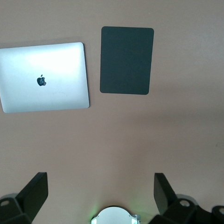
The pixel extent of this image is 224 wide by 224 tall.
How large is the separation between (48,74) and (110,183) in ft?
1.53

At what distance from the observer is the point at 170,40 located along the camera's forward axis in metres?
0.57

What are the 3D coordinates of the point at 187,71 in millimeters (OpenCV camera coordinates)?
(248, -134, 593)

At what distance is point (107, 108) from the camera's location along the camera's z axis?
629 millimetres

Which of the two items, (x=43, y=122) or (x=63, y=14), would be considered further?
(x=43, y=122)

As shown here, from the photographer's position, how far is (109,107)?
62.9cm

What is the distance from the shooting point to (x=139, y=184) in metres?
0.70

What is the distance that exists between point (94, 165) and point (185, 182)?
362mm

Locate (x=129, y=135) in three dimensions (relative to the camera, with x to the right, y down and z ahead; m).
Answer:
(0.063, 0.087, 0.652)

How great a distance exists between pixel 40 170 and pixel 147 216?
47.6 centimetres

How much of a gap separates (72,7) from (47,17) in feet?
0.28

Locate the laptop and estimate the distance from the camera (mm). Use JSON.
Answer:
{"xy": [40, 77], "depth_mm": 600}

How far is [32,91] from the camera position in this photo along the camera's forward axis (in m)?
0.61

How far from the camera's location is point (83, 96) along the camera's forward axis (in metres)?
0.61

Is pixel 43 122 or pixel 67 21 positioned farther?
pixel 43 122

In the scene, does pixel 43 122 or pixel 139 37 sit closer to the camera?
pixel 139 37

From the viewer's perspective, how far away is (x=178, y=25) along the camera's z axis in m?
0.56

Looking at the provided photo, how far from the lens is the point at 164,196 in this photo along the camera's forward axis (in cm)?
11.9
